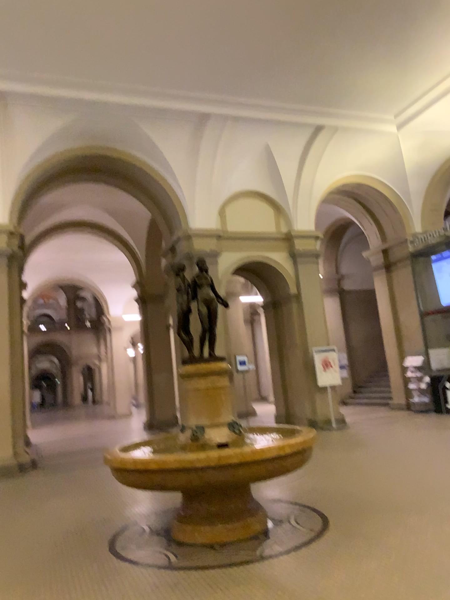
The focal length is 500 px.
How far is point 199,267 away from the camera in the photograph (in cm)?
488

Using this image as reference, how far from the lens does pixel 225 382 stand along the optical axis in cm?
470

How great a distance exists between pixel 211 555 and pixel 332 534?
38.0 inches

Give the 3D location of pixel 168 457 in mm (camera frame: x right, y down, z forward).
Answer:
(-412, 1220, 3713)

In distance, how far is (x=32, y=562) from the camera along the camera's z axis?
152 inches

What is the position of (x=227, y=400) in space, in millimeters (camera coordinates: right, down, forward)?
(32, 1016, 4715)

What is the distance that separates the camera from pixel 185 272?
483 centimetres

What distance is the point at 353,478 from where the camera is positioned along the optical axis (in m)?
4.94

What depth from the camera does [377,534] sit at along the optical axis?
3811mm

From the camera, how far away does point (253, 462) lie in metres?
3.78

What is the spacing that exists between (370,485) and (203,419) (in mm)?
1703

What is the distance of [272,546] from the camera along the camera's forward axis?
387 centimetres

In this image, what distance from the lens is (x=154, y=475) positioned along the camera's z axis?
3766 millimetres

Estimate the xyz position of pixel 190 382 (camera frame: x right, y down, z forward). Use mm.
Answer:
(-315, 818, 4602)
